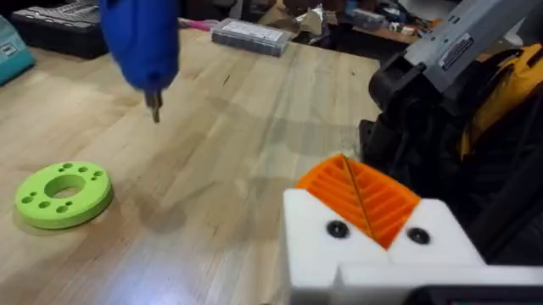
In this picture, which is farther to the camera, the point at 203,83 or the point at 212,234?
the point at 203,83

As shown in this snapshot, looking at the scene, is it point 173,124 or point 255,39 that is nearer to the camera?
point 173,124

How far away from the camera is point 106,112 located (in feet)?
1.606

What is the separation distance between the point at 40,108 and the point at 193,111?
228 mm

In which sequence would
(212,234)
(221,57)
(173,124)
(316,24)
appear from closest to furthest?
(212,234) → (173,124) → (221,57) → (316,24)

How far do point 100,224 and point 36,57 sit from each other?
469 mm

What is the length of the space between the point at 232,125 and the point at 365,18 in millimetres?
1661

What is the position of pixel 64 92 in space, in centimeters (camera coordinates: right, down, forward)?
(-34.1, -10.5, 51.6)

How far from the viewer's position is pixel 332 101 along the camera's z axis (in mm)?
641

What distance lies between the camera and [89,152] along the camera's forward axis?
411mm

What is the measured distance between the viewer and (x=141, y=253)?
0.307 meters

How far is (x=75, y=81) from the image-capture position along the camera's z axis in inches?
21.60

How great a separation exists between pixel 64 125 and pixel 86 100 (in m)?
0.077

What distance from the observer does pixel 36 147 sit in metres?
0.404

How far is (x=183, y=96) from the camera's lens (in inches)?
22.22

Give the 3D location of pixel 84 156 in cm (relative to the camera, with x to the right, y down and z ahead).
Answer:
(-24.2, 0.1, 40.4)

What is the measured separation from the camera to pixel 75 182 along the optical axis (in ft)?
1.158

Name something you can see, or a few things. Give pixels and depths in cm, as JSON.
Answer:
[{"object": "lime disc", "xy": [64, 192], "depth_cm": 35.0}]
